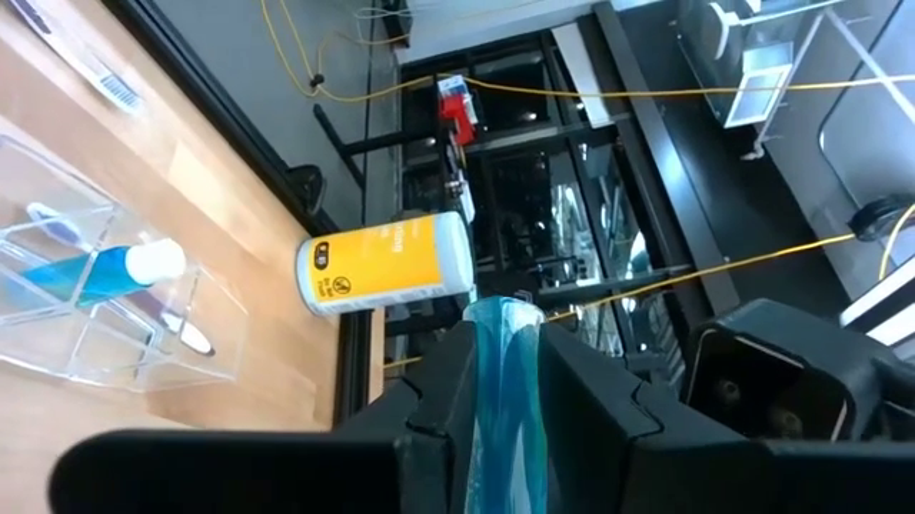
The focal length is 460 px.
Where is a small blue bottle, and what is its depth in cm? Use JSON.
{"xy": [129, 266], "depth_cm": 25.9}
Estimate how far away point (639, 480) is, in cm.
5.4
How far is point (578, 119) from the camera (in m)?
4.412
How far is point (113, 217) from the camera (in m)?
0.345
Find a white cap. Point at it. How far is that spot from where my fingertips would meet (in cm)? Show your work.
Where the fingertips would meet: at (504, 342), depth ≈ 11.0 cm
White cap: at (157, 261), depth ≈ 26.3 cm
Forward = object depth − fingertip depth = 26.3 − 11.0 = 15.3 cm
Right of the fingertips ≈ -18.4 cm
Down from the fingertips ≈ -1.9 cm
Distance = √(forward² + right² + down²) = √(15.3² + (-18.4)² + (-1.9)²) = 24.0 cm
